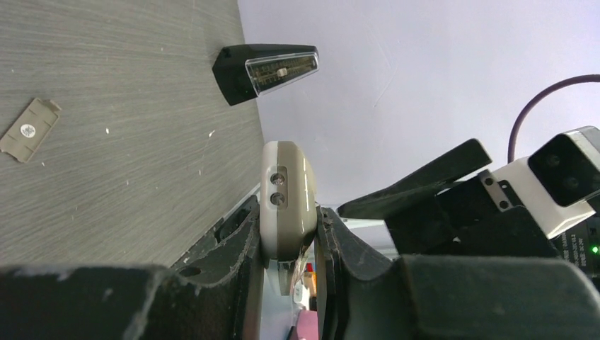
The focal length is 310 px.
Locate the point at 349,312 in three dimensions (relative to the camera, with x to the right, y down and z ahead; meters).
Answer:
(0.010, 0.028, 0.059)

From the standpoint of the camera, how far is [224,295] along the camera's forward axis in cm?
5.4

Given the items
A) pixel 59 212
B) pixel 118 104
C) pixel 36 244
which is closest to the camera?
pixel 36 244

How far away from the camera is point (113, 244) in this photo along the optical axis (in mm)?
324

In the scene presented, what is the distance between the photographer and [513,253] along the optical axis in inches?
8.13

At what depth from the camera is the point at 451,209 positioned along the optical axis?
241 millimetres

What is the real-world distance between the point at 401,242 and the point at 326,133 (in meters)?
0.615

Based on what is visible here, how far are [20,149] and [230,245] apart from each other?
0.261m

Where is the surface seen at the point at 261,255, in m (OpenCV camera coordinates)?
(-0.014, 0.031, 0.112)

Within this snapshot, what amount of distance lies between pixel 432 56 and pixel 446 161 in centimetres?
62.5

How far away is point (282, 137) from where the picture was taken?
0.871m

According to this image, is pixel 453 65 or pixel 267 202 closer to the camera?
pixel 267 202

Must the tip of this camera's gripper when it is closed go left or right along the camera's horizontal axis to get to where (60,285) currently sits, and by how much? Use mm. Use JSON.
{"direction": "left", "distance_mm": 22}

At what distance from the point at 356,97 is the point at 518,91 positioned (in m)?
0.392

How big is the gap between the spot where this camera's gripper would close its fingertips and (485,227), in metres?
0.159

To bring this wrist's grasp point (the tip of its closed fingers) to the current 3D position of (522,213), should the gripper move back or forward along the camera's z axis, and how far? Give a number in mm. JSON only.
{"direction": "forward", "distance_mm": 61}

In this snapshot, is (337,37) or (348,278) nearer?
(348,278)

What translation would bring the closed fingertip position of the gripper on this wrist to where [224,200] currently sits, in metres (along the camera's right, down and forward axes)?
(-0.141, 0.039, 0.434)

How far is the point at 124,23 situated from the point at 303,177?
38.8cm

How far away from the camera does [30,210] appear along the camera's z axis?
0.820 feet

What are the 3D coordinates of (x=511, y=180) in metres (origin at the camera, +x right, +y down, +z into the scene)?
(0.161, 0.007, 0.232)

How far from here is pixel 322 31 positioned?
77.8cm

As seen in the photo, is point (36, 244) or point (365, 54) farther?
point (365, 54)

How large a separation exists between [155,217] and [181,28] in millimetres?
314

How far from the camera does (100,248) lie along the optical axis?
308mm

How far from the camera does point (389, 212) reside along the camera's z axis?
247mm

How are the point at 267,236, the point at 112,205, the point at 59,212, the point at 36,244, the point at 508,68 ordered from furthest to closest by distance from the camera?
the point at 508,68 > the point at 112,205 > the point at 59,212 > the point at 36,244 > the point at 267,236
